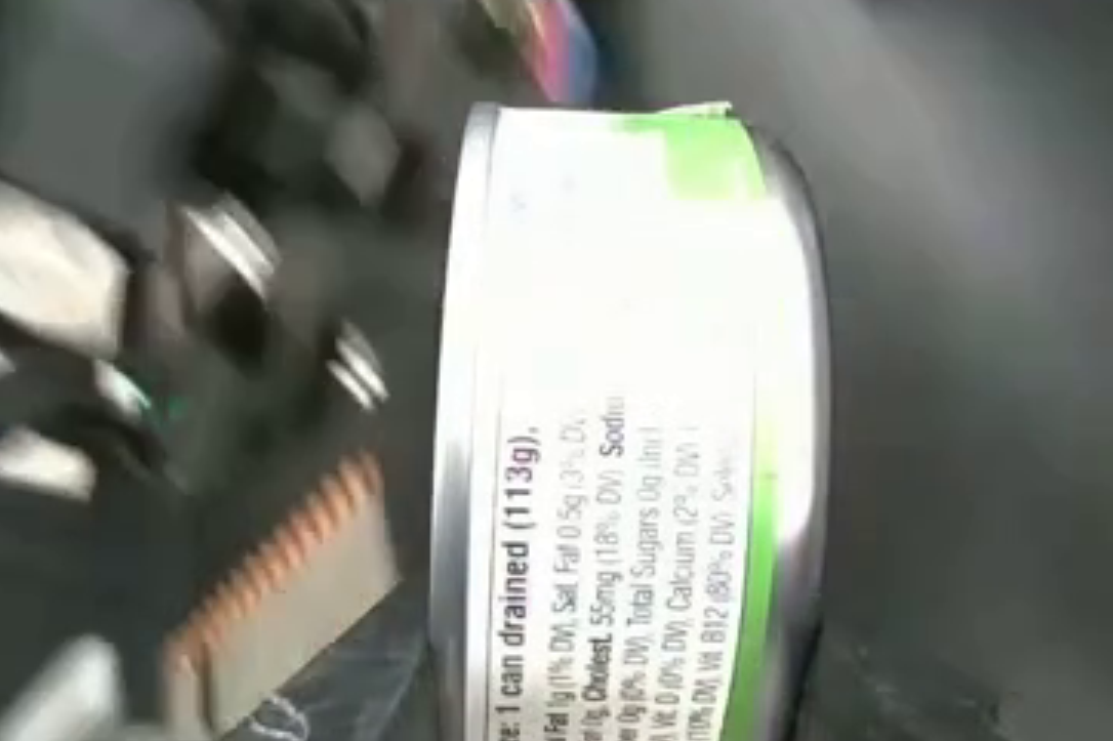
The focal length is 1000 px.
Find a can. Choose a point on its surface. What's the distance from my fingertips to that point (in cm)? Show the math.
Where the fingertips would meet: pixel (624, 624), depth ≈ 10.9 cm
Can: pixel (631, 385), depth ≈ 8.3 cm
Ahead = object depth − fingertip depth = 8.3 − 10.9 = -2.6 cm
Right of the fingertips ≈ -0.2 cm
Down from the fingertips ≈ -2.4 cm
Straight-line distance = √(ahead² + right² + down²) = √((-2.6)² + (-0.2)² + (-2.4)²) = 3.5 cm
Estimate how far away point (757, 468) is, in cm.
8.4
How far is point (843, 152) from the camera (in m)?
0.349
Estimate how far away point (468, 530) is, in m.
0.084
